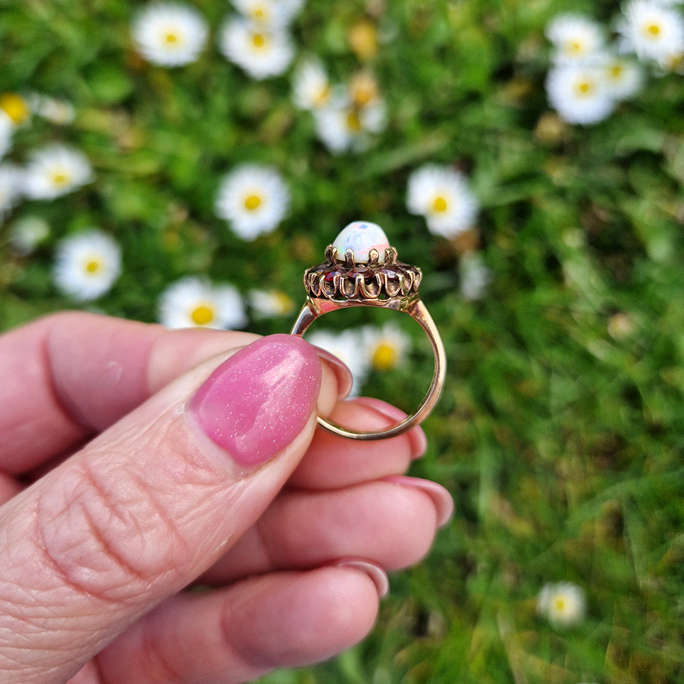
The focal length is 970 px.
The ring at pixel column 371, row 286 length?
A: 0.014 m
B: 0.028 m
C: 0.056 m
B: 0.028 m
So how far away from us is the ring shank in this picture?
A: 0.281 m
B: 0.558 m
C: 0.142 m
C: 0.142 m
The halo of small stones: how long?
0.016 m
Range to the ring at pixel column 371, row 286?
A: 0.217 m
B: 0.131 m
B: 0.131 m
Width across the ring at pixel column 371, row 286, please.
0.019 m
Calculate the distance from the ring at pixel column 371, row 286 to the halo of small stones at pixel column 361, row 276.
0.002 m
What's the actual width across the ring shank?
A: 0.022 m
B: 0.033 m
A: 0.022 m
